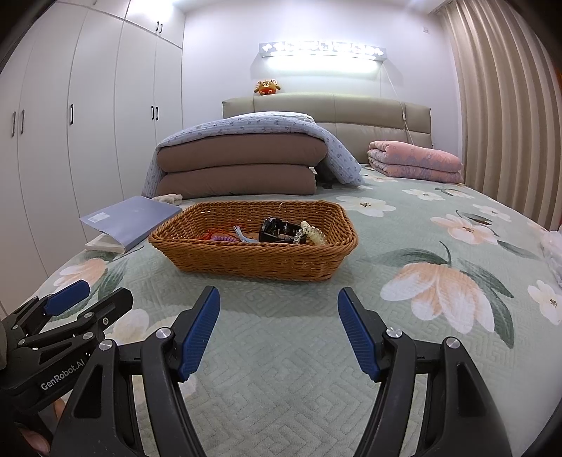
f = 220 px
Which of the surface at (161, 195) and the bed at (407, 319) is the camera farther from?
The surface at (161, 195)

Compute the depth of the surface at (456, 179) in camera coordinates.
Approx. 105.1cm

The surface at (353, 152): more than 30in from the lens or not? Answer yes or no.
Yes

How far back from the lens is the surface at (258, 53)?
Approx. 151.1cm

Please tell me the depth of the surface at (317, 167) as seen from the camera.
Approx. 80.1cm

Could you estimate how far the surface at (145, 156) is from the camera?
Approx. 138.2cm

